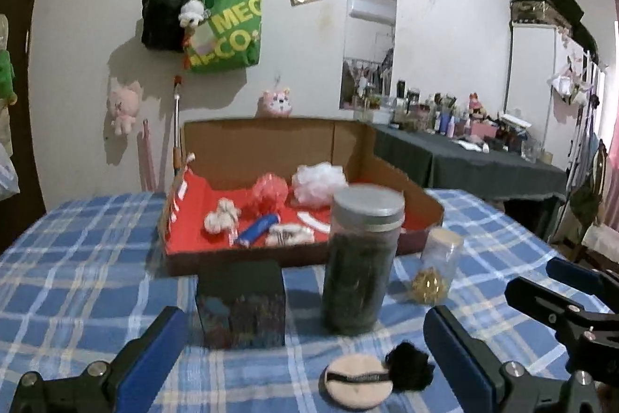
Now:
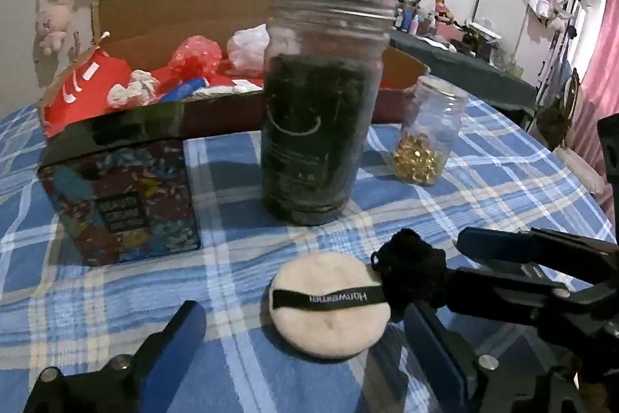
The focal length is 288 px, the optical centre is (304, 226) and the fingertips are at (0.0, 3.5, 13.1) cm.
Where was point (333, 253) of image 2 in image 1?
[363, 354]
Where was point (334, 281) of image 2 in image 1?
[361, 369]
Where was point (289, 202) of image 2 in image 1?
[339, 322]
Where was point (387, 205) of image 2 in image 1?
[401, 323]
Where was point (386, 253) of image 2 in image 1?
[392, 355]
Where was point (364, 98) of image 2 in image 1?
[385, 266]
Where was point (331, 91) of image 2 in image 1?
[365, 265]
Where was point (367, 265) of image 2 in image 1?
[382, 361]
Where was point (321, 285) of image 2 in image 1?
[354, 371]
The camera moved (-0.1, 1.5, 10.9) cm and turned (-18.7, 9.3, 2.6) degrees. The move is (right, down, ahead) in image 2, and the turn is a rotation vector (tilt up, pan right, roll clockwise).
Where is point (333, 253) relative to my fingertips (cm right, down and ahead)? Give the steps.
In image 1: (363, 354)
Lens distortion: too large to triangulate
Depth by eye ≈ 14.0 cm
Right of the camera = (x − centre x) × depth / focal length = (333 − 304) × 14.0 / 288 = 1.4 cm
Down from the camera = (y − centre y) × depth / focal length = (253 − 226) × 14.0 / 288 = 1.3 cm
From the fingertips = (right, down, depth) − fingertips = (1.4, 1.3, 14.0) − (0.0, 3.5, 13.1) = (1.4, -2.2, 0.9) cm
Would closing now pinch that exact spot? no
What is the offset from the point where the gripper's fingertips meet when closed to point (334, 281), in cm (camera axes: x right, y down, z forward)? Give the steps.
In image 1: (361, 369)
Lens distortion: too large to triangulate
Depth by eye ≈ 12.6 cm
Right of the camera = (x − centre x) × depth / focal length = (334 − 304) × 12.6 / 288 = 1.3 cm
Down from the camera = (y − centre y) × depth / focal length = (281 − 226) × 12.6 / 288 = 2.4 cm
From the fingertips = (right, down, depth) − fingertips = (1.3, 2.4, 12.6) − (0.0, 3.5, 13.1) = (1.3, -1.1, -0.5) cm
Would closing now pinch that exact spot? maybe
